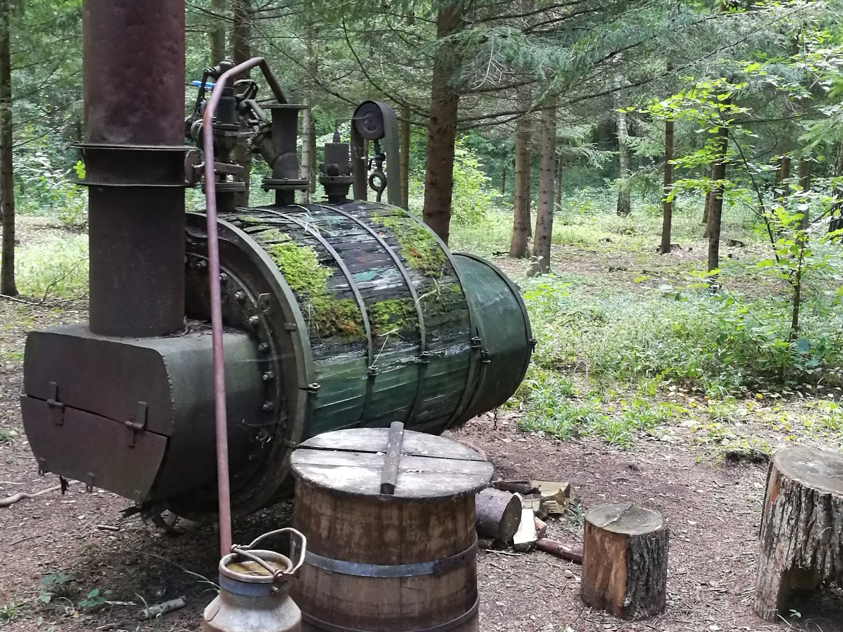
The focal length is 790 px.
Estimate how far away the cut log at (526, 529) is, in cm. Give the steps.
Opposite edges: (531, 508), (517, 550)
Actual span: about 26.5 cm
Apparent span = sqrt((531 - 517)^2 + (550 - 508)^2) = 44 px
Depth = focal length * actual span / apparent span = 790 * 26.5 / 44 = 475.8 cm
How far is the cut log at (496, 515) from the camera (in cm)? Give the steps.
Opposite edges: (498, 489), (499, 540)
Actual span: about 29.6 cm
Apparent span = sqrt((499 - 498)^2 + (540 - 489)^2) = 51 px
Depth = focal length * actual span / apparent span = 790 * 29.6 / 51 = 458.5 cm
